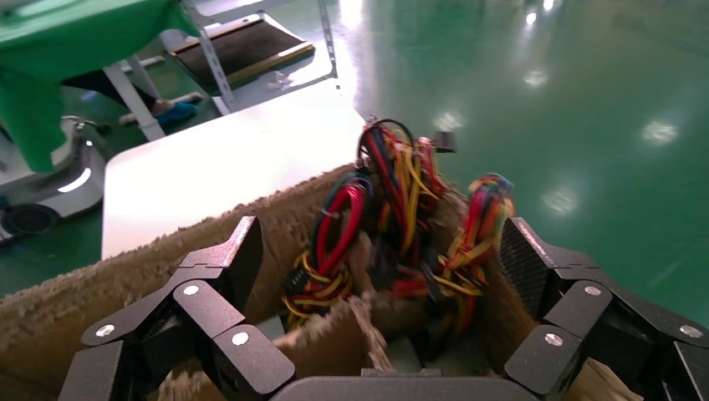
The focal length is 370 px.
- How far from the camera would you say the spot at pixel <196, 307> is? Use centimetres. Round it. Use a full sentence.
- The range from the camera to the spot at pixel <196, 307> is 9cm.
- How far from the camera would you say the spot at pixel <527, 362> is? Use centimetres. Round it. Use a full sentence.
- The range from the camera to the spot at pixel <527, 362> is 7cm.
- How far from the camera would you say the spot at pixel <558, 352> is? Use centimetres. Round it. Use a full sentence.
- The range from the camera to the spot at pixel <558, 352> is 8cm.
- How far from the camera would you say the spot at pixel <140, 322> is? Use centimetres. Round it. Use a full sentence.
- The range from the camera to the spot at pixel <140, 322> is 9cm.
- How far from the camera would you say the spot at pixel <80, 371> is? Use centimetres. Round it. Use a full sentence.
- The range from the camera to the spot at pixel <80, 371> is 7cm.
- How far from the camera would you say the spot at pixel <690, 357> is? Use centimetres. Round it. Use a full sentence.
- The range from the camera to the spot at pixel <690, 357> is 8cm.
